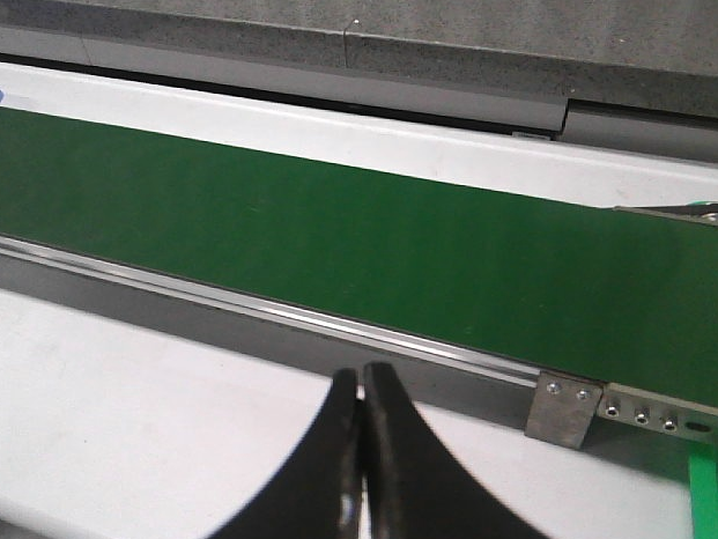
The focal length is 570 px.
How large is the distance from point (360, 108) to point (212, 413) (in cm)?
38.6

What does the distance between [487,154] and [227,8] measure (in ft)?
1.038

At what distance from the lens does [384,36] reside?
1.788 feet

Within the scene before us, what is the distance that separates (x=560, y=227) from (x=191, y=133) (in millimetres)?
405

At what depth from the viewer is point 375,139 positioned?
1.940ft

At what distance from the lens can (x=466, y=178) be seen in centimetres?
54.0

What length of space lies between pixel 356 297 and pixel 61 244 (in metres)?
0.210

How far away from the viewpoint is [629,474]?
13.43 inches

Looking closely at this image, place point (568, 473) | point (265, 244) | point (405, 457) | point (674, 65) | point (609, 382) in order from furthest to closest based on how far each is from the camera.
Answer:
point (674, 65), point (265, 244), point (568, 473), point (609, 382), point (405, 457)

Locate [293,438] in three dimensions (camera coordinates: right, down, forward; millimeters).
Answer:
(-42, 107, 364)

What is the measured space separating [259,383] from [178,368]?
6.0 cm

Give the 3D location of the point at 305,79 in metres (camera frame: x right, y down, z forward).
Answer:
(-0.059, -0.210, 0.624)

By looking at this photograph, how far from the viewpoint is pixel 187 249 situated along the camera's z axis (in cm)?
38.8

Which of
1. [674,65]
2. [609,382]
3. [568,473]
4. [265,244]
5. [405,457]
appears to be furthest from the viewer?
[674,65]

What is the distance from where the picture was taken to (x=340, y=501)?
0.229 feet

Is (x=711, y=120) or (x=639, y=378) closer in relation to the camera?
(x=639, y=378)

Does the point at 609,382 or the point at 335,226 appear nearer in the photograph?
the point at 609,382

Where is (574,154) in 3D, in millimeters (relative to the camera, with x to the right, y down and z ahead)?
(211, -113, 559)

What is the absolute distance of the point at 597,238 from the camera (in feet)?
1.250

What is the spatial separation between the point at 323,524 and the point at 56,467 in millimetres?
353

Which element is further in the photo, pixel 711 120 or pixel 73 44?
pixel 73 44

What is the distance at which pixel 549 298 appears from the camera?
13.64 inches

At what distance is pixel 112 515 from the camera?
13.12 inches
